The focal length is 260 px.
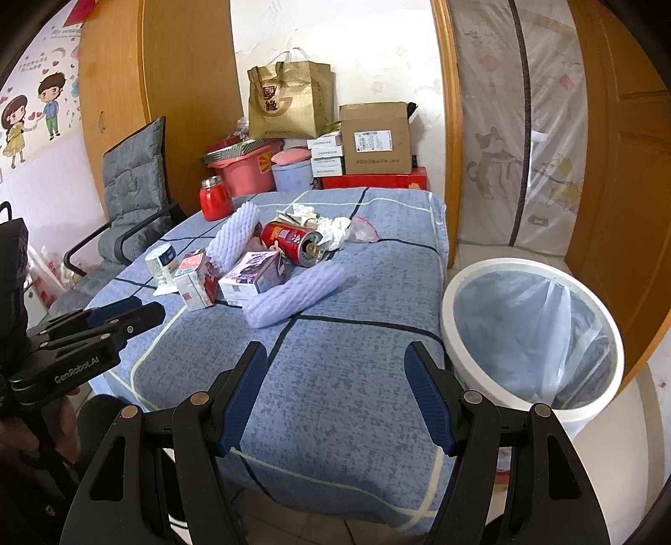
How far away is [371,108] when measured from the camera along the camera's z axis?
727mm

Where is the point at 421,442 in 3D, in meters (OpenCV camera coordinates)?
(0.062, 0.114, 0.149)

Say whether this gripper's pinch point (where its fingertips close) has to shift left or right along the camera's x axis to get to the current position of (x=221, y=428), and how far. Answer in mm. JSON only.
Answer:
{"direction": "left", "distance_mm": 35}

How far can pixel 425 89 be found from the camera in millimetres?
744

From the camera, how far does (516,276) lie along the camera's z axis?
0.294 metres

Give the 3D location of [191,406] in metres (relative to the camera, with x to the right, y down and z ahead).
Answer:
(-0.046, 0.040, 0.067)

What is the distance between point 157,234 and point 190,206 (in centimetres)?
31.4

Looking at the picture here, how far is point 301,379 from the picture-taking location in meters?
0.198

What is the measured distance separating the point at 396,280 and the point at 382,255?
54mm

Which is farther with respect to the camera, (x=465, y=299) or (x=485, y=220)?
(x=485, y=220)

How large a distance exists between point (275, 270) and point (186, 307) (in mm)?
132

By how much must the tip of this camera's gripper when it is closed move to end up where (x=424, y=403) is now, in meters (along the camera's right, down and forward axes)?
(0.034, 0.010, -0.042)

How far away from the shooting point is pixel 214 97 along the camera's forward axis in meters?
0.837

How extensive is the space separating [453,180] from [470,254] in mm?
477

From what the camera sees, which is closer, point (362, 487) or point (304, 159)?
point (362, 487)

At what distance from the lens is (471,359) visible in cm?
18.8

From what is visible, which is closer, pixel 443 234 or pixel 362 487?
pixel 362 487

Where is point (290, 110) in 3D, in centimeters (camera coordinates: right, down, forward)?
(-15.4, -61.3, 76.3)

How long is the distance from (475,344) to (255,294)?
29.9 centimetres

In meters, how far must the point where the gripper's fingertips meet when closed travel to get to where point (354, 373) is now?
0.077

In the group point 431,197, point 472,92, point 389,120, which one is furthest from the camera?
point 472,92

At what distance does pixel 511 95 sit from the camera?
762mm

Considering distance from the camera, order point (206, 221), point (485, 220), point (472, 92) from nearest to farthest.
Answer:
point (206, 221) → point (472, 92) → point (485, 220)

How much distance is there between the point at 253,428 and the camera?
0.166 metres

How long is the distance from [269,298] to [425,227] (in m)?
0.287

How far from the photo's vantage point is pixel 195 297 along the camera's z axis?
278 millimetres

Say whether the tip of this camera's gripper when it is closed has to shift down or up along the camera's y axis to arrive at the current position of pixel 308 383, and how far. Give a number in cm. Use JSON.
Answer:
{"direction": "down", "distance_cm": 4.4}
